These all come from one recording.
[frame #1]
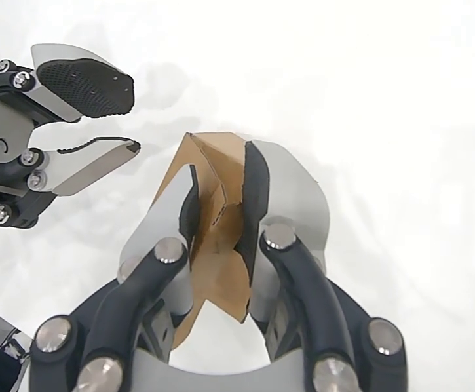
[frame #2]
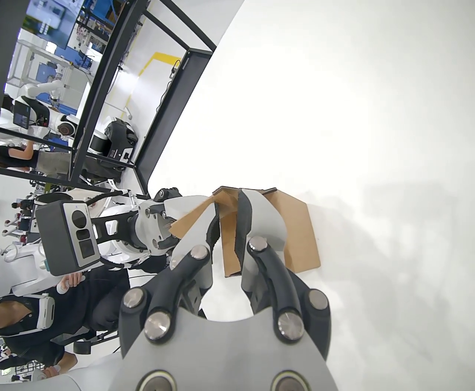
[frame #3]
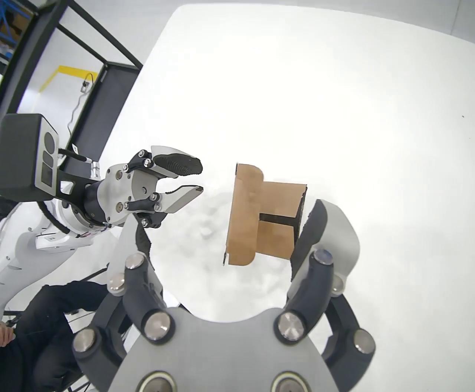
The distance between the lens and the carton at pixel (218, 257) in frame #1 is 5.0 inches.
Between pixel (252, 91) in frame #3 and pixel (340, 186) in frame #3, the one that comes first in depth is pixel (340, 186) in frame #3.
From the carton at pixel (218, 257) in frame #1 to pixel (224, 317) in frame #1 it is 7.2 inches.
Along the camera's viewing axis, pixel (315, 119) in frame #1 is 9.8 inches out.
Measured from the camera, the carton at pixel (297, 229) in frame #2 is 7.2 inches away.
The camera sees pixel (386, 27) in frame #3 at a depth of 9.9 inches.
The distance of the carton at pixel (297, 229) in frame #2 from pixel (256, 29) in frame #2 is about 16.3 inches.
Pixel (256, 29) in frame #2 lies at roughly 13.7 inches from the camera.
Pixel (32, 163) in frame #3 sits 5.1 inches from the camera.
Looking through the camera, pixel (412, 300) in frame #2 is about 5.9 inches away.
